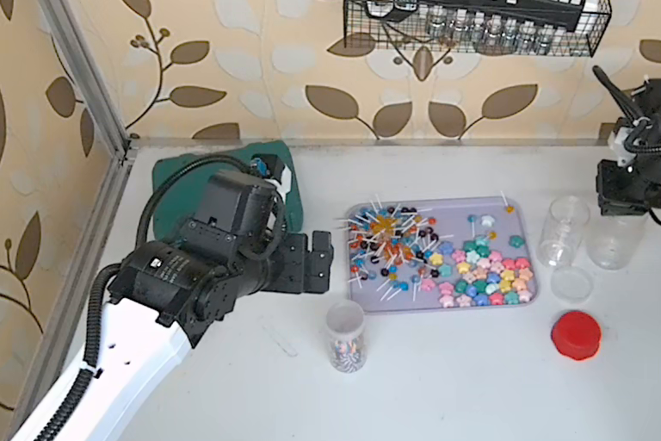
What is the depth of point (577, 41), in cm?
89.6
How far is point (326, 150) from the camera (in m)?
1.222
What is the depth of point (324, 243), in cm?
68.6
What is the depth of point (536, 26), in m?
0.876
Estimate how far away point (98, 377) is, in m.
0.451
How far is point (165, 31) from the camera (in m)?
1.076
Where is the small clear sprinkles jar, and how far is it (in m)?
(345, 321), 0.881 m
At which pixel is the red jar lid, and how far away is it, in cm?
(574, 333), 96.0 cm
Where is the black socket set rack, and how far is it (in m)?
(470, 7), 0.876 m
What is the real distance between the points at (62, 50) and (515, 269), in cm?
84.3
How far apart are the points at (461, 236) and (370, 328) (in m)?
0.226
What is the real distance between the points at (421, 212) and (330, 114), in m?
0.273
